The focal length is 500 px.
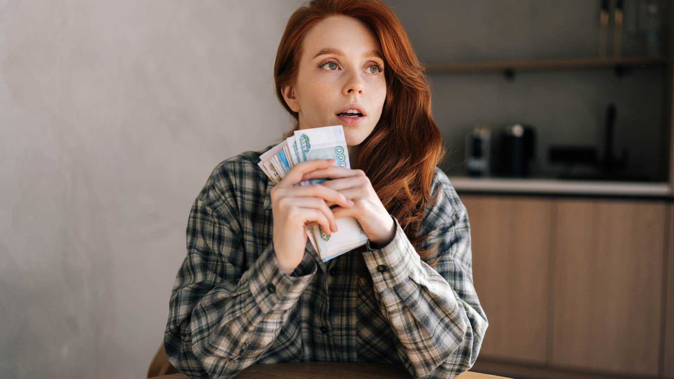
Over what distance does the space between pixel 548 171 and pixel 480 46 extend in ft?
3.16

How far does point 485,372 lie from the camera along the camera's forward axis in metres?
2.87

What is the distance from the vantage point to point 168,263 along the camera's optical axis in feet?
6.85

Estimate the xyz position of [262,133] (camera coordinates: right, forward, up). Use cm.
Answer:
(-43, 288, 33)

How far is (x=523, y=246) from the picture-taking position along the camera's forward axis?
2.76 meters

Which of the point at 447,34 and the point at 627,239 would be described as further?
the point at 447,34

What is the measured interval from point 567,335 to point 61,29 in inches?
106

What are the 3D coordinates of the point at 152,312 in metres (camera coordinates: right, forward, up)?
(-0.73, 1.97, -0.49)

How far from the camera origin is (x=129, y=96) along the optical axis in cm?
175

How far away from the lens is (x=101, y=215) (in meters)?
1.64

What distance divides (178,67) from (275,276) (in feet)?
4.74

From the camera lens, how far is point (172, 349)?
39.9 inches

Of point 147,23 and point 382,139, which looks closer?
point 382,139

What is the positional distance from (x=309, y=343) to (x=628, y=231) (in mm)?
2080

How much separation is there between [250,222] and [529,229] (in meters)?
2.01

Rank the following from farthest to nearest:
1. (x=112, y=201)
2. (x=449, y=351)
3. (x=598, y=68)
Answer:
(x=598, y=68)
(x=112, y=201)
(x=449, y=351)

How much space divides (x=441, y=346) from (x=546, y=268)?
79.6 inches

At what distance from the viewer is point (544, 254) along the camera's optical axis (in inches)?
107

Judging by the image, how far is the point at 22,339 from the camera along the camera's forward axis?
53.4 inches

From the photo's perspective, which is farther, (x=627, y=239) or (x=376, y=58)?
(x=627, y=239)

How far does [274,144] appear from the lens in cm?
270

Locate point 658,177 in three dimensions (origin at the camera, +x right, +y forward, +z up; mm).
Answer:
(1960, 3041, 76)

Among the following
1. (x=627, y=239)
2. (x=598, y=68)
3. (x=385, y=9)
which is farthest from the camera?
(x=598, y=68)
